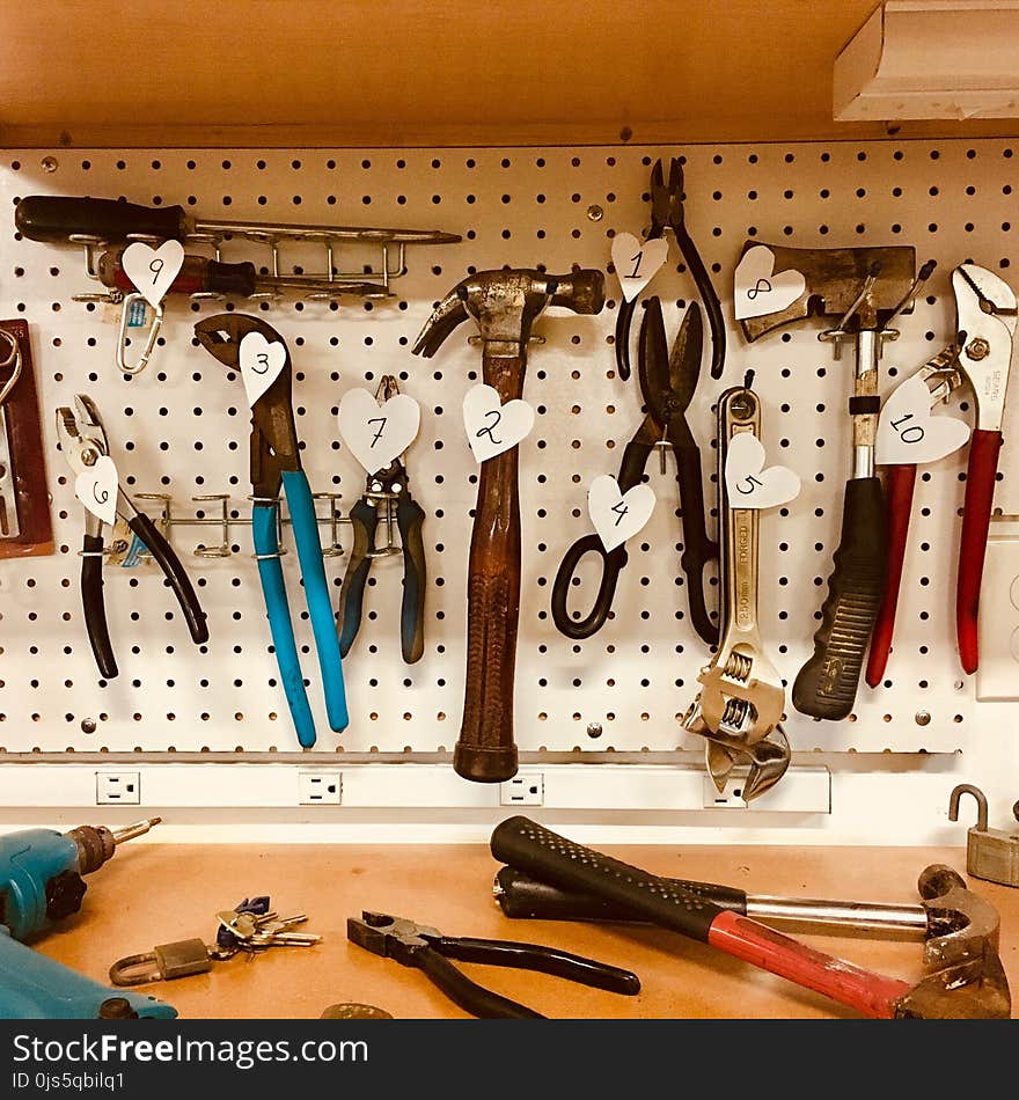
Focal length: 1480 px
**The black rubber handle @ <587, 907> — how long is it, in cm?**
16.4 cm

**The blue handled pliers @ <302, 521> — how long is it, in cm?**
30.7 cm

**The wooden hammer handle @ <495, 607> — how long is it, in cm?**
29.1 cm

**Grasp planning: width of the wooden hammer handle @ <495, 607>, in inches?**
1.4 in

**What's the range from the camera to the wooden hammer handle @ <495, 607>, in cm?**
101.8 cm

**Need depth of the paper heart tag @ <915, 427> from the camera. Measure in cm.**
103.9 cm

